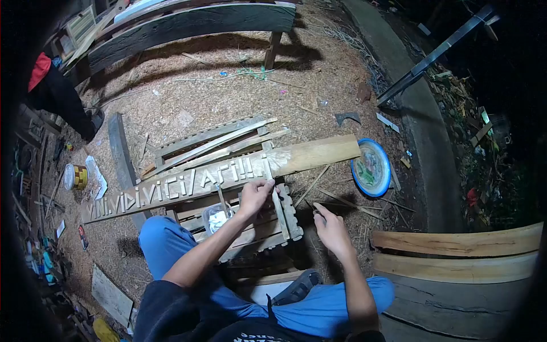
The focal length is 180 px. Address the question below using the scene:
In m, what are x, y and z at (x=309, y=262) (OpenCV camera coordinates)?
(0.169, 0.505, 0.926)

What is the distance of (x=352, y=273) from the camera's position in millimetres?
320

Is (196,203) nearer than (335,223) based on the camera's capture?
No

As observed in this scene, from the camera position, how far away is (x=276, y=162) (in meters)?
0.510

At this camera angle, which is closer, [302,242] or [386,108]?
[302,242]

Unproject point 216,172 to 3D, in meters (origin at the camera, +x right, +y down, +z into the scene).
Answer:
(-0.181, -0.011, 0.479)

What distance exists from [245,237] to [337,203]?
26.23 inches

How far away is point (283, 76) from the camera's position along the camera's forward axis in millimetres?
1086

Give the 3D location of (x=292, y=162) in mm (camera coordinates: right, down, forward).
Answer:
(36, -38, 516)

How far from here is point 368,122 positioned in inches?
45.57

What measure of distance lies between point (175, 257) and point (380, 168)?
127.1 cm

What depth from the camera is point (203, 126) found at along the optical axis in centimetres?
93.1

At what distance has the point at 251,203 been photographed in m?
0.404

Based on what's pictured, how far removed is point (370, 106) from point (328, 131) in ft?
1.696

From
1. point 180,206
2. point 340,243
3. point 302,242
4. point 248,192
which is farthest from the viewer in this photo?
point 302,242

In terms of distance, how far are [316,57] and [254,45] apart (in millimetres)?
524

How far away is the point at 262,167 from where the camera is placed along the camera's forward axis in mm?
495

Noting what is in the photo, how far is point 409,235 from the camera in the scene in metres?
0.754

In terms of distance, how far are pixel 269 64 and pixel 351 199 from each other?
1.029 metres

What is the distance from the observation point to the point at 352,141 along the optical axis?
55.4 cm

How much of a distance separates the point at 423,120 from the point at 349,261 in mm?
1848

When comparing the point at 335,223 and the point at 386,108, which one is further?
the point at 386,108

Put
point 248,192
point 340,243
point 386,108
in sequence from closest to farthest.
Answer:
1. point 340,243
2. point 248,192
3. point 386,108
